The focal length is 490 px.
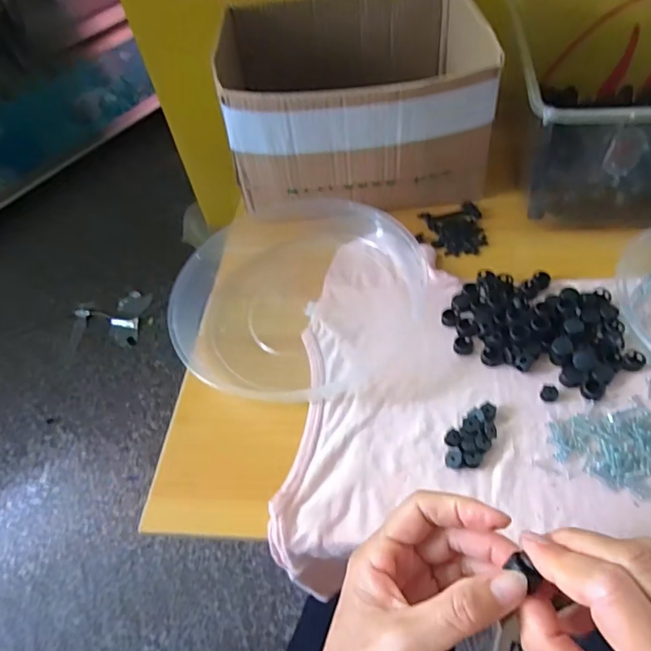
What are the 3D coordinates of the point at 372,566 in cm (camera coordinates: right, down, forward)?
(2.4, 12.3, 24.7)

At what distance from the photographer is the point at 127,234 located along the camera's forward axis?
1320 mm

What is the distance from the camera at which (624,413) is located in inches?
14.73

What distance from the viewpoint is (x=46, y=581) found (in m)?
0.86

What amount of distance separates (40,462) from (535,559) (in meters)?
1.04

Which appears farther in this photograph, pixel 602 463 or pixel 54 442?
pixel 54 442

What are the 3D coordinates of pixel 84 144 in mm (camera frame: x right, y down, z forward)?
(-706, -532, 1489)

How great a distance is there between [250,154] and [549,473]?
39.3 centimetres

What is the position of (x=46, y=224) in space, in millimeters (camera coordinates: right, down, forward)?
(-757, -276, 1381)

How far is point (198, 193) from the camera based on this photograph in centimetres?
84.8

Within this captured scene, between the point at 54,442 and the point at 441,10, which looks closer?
the point at 441,10

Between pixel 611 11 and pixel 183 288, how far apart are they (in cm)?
60.5

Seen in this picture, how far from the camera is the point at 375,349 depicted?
442mm

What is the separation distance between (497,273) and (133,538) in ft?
2.58

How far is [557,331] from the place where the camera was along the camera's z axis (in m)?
0.41

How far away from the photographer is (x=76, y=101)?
144.1 cm

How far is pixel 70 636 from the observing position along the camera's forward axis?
805 millimetres

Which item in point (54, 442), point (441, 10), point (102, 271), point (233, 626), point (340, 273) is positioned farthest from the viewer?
point (102, 271)

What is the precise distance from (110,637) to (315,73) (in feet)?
2.97

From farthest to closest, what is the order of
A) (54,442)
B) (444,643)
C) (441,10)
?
(54,442), (441,10), (444,643)

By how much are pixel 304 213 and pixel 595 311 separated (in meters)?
0.31

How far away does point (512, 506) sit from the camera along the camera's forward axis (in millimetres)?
348

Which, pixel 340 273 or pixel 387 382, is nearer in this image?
pixel 387 382
